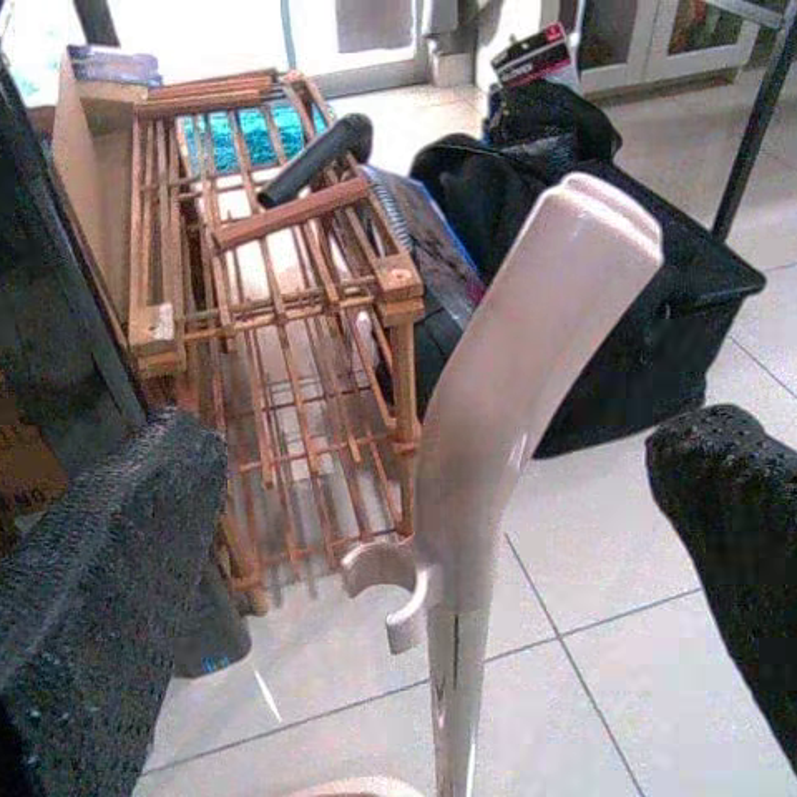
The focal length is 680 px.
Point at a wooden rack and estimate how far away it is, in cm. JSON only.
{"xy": [266, 314], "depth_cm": 59.2}
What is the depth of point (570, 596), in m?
0.873
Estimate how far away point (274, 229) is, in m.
0.642
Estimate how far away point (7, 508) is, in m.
0.768
